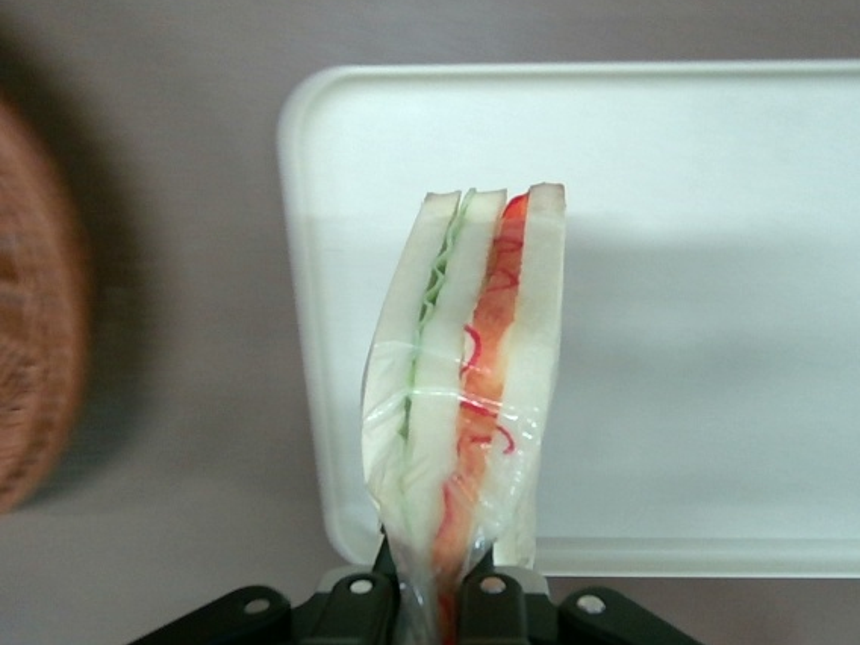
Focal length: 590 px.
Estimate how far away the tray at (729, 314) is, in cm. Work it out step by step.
Real size ≈ 27.5 cm
Edge pixels: (623, 64), (623, 574)
Apparent size = 574 − 64 = 510 px
Depth = focal length × real size / apparent size = 590 × 27.5 / 510 = 31.8 cm
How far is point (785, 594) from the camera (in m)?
0.351
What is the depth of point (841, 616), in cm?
35.6
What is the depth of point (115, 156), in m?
0.277
